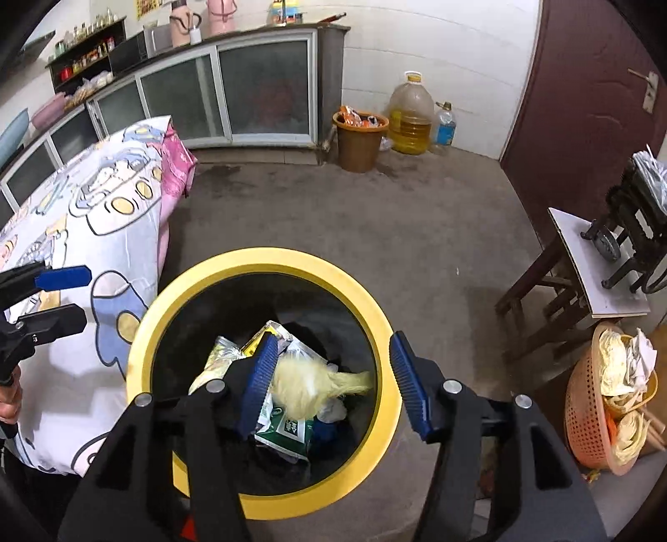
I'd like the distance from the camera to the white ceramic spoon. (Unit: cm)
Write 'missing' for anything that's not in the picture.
missing
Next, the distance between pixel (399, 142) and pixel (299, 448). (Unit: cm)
about 150.6 cm
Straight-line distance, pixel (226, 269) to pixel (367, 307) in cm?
about 15.8 cm
